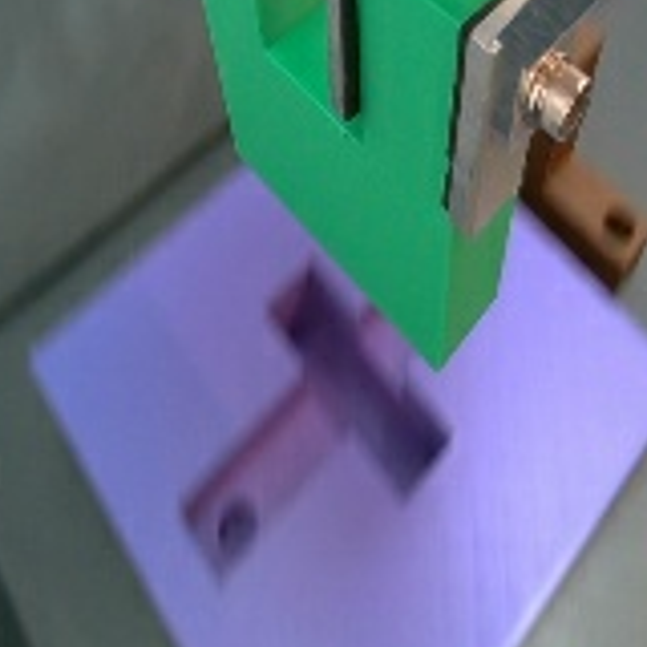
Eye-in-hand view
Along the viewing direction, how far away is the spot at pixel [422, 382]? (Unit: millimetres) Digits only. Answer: 304
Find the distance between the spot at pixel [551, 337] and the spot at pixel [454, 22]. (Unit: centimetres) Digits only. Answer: 21.4
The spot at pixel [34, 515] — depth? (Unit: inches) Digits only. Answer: 13.9
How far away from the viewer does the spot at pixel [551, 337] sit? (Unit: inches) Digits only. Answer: 12.1
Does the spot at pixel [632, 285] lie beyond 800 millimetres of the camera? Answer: no
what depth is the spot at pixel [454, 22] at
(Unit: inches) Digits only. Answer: 4.6
